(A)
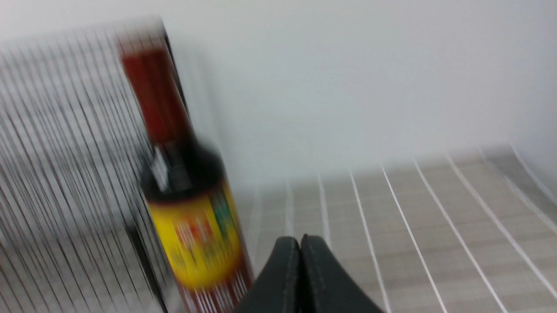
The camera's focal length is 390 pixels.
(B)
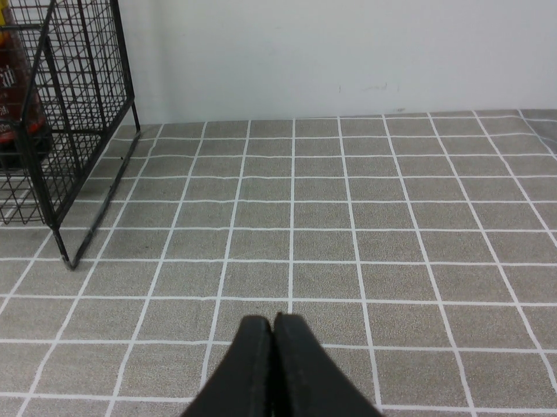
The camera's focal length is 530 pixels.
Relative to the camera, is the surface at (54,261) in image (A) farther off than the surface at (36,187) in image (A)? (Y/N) N
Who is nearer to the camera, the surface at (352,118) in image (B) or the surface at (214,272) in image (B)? The surface at (214,272) in image (B)
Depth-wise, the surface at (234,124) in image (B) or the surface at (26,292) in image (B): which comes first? The surface at (26,292) in image (B)
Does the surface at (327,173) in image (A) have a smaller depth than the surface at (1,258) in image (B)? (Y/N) N
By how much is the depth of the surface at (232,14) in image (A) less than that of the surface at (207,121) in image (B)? 3.5 inches
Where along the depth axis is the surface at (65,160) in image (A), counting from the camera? Approx. 23.3 inches
